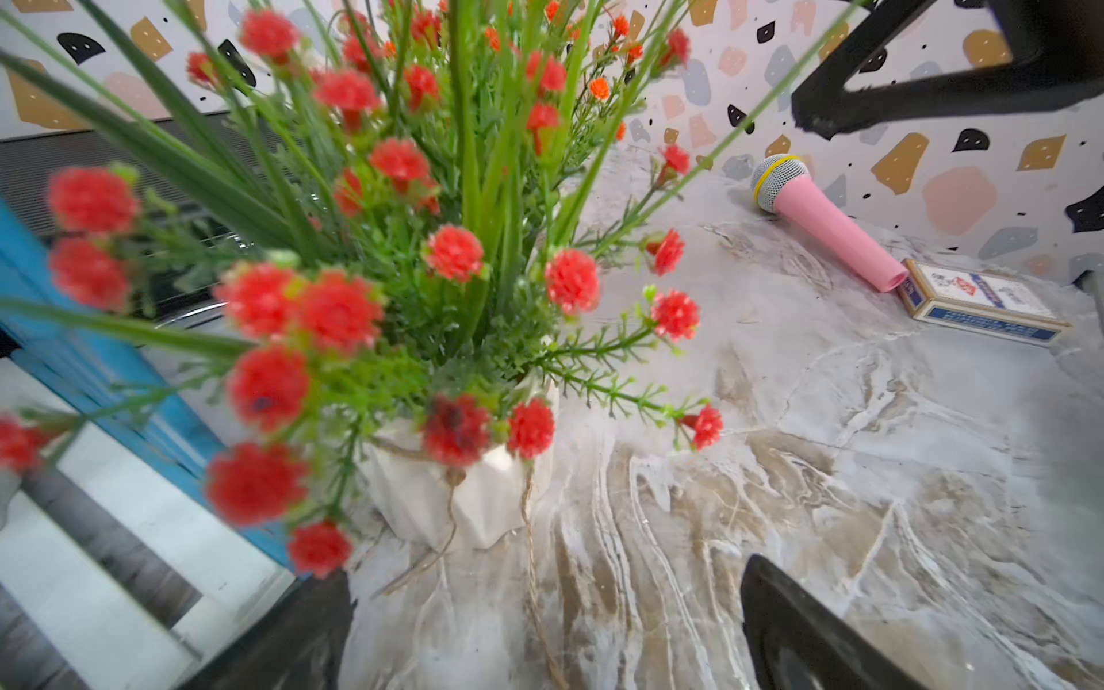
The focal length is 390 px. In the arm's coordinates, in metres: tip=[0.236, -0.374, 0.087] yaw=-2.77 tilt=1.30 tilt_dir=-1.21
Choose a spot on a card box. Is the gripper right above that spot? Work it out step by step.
Card box: pixel (980, 305)
Spot straight below the gripper: (533, 655)
Gap right in the picture ≈ 0.331 m
Gap up in the picture ≈ 0.204 m
Picture right, in the arm's axes = (cos(yaw), sin(yaw)) = (cos(-2.77), sin(-2.77)) = (-0.932, -0.363)
Picture up, in the arm's axes = (-sin(yaw), cos(yaw)) = (0.363, -0.932)
Move = gap right × picture right + gap up × picture up = 0.331 × (-0.932, -0.363) + 0.204 × (0.363, -0.932) = (-0.234, -0.310) m
Goal = tip + move = (0.236, -0.374) + (-0.234, -0.310) = (0.002, -0.684) m
Length of the move = √((-0.234)² + (-0.310)²) = 0.388 m
Lined up (within 0.02 m)? 0.388 ≥ 0.02, so no
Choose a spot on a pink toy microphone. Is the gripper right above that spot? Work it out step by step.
Pink toy microphone: pixel (824, 227)
Spot straight below the gripper: (533, 655)
Gap right in the picture ≈ 0.263 m
Gap up in the picture ≈ 0.305 m
Picture right, in the arm's axes = (cos(yaw), sin(yaw)) = (cos(-2.77), sin(-2.77)) = (-0.932, -0.363)
Picture up, in the arm's axes = (-sin(yaw), cos(yaw)) = (0.363, -0.932)
Move = gap right × picture right + gap up × picture up = 0.263 × (-0.932, -0.363) + 0.305 × (0.363, -0.932) = (-0.134, -0.380) m
Goal = tip + move = (0.236, -0.374) + (-0.134, -0.380) = (0.102, -0.754) m
Length of the move = √((-0.134)² + (-0.380)²) = 0.403 m
Lined up (within 0.02 m)? 0.403 ≥ 0.02, so no
